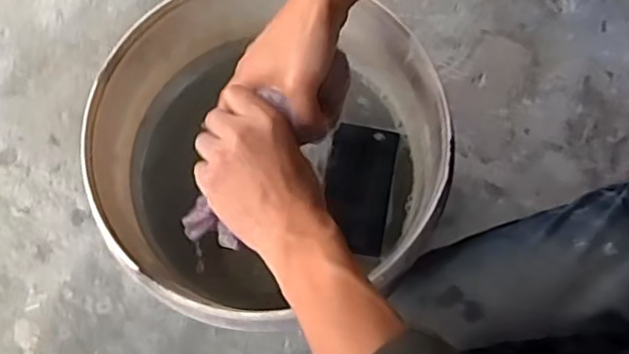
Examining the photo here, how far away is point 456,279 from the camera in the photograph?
0.476 m

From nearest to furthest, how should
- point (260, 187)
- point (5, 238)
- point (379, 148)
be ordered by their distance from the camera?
point (260, 187), point (379, 148), point (5, 238)

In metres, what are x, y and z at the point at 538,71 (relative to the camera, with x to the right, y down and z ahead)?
(0.333, -0.157, 0.914)

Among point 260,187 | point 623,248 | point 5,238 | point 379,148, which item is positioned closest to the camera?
point 260,187

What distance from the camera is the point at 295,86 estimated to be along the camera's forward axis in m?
0.446

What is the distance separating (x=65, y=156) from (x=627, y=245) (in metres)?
0.730

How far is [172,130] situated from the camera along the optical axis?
2.125ft

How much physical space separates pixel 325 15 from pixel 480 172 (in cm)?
49.9

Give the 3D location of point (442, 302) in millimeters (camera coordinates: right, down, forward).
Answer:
(97, 95, 465)

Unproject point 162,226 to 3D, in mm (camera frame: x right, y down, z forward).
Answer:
(-156, 51, 631)

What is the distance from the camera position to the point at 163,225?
2.071 feet

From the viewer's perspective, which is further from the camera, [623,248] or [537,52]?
[537,52]

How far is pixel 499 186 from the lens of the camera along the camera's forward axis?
868 millimetres

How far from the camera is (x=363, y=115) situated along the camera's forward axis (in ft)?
2.144

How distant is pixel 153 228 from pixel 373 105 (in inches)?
10.32

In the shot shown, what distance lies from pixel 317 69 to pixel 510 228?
0.686 ft

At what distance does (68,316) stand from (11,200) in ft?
0.621

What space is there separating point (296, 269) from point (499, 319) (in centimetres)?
16.3

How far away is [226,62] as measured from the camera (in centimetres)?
64.9

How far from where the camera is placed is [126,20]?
0.933m

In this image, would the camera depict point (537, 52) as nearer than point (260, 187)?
No

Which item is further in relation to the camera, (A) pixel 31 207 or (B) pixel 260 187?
(A) pixel 31 207

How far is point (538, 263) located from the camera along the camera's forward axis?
1.559ft
